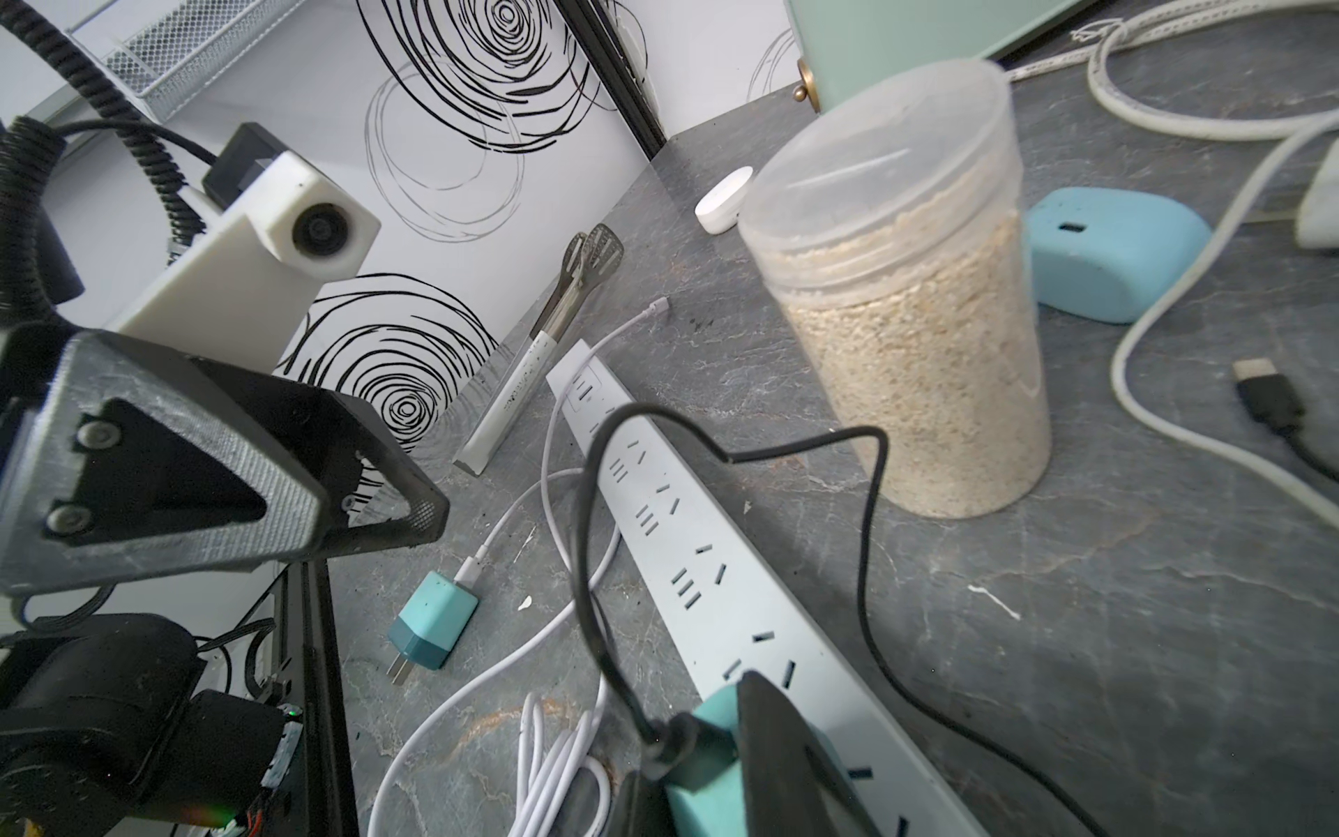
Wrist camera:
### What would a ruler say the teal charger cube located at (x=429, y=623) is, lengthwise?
Approximately 3.1 inches

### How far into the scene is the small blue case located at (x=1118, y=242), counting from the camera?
Approximately 6.7 inches

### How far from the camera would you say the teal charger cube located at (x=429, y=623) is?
Approximately 11.6 inches

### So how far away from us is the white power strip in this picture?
Approximately 6.3 inches

